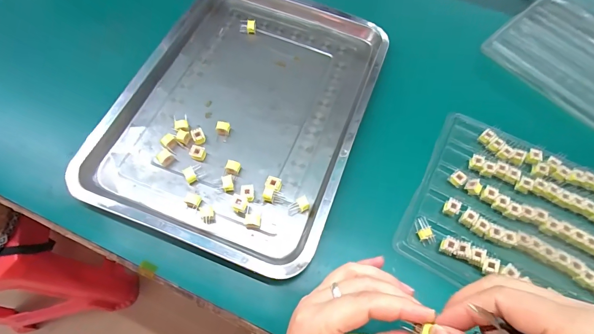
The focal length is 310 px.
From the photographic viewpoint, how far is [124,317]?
96.2 cm

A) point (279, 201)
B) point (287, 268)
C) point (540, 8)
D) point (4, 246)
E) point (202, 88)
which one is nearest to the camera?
point (287, 268)

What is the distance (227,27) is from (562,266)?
0.516 meters

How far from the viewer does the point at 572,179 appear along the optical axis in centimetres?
37.0

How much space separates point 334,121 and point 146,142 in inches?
9.44

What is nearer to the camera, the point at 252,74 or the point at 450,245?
the point at 450,245

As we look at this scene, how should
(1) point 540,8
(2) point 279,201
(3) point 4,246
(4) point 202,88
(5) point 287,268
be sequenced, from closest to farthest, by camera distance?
(5) point 287,268 → (2) point 279,201 → (4) point 202,88 → (1) point 540,8 → (3) point 4,246

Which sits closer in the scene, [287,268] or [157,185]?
[287,268]

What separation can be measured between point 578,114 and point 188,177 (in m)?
0.513

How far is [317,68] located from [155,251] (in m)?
0.314

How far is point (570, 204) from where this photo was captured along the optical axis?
0.356m

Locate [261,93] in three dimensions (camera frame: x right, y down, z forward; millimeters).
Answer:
(-49, -102, 433)

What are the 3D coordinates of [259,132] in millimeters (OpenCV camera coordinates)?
(-49, -45, 405)

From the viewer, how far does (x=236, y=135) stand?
404 mm

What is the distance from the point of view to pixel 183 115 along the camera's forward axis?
0.402m

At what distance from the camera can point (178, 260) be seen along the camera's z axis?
0.321 meters

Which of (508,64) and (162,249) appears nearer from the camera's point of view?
(162,249)

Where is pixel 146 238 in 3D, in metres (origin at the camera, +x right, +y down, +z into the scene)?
(-0.157, 0.075, 0.326)

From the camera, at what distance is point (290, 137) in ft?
1.308

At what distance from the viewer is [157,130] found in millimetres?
395

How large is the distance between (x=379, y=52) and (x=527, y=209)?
27.2 centimetres

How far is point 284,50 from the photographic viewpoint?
46.2cm
